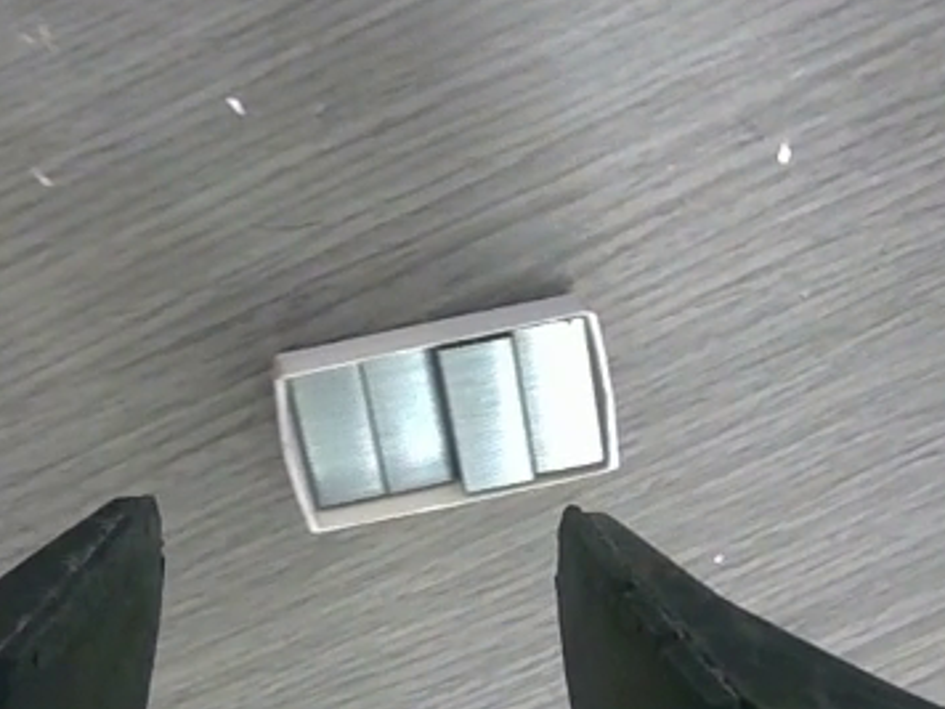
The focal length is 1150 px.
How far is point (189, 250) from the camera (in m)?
0.197
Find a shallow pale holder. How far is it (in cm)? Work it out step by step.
Location: (495, 322)
Edge pixels: (282, 447), (610, 381)
Size in the image = sqrt((610 - 282)^2 + (447 - 381)^2) = 335 px
Real size: about 6.0 cm
Depth = focal length * real size / size in the image = 1150 * 6.0 / 335 = 20.6 cm
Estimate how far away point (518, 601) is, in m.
0.223
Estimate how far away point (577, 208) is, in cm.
20.0
